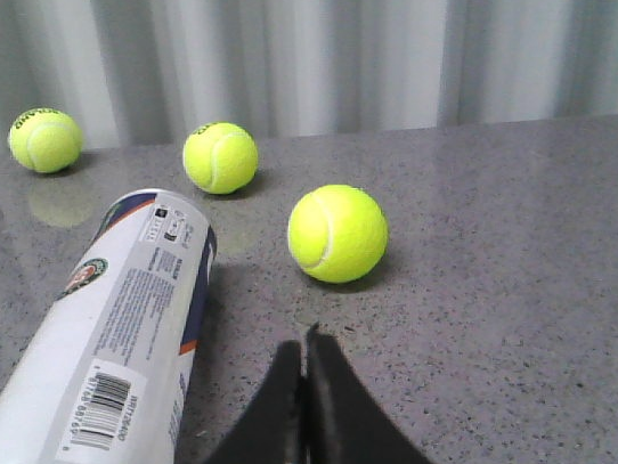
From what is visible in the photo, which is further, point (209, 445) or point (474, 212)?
point (474, 212)

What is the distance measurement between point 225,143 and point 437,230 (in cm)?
19.4

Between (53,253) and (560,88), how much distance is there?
58.5 centimetres

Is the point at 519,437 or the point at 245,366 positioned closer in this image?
the point at 519,437

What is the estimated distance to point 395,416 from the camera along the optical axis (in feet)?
0.94

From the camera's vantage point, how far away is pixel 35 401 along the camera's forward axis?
0.662 ft

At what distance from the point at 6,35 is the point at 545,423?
0.64 meters

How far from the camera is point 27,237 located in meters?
0.46

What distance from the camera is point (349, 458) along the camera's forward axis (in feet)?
0.24

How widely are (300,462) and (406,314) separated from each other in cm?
28.4

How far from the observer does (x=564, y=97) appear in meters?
0.69

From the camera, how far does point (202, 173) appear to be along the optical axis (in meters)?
0.49

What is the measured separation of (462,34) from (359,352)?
46.0 centimetres

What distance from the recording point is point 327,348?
0.11 meters

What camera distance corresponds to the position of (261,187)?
53.3 cm

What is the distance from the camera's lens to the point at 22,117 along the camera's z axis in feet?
1.83

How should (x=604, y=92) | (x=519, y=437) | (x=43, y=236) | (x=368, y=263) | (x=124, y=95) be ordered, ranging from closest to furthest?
(x=519, y=437) → (x=368, y=263) → (x=43, y=236) → (x=124, y=95) → (x=604, y=92)

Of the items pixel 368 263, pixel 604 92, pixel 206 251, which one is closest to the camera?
pixel 206 251

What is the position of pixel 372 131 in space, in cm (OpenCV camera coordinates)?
(7.9, -12.6, 70.3)

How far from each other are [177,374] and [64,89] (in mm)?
511

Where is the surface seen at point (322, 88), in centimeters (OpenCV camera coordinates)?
(1.5, -16.7, 65.3)

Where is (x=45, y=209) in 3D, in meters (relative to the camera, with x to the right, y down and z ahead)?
(-0.241, -0.021, 0.512)

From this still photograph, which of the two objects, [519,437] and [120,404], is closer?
[120,404]
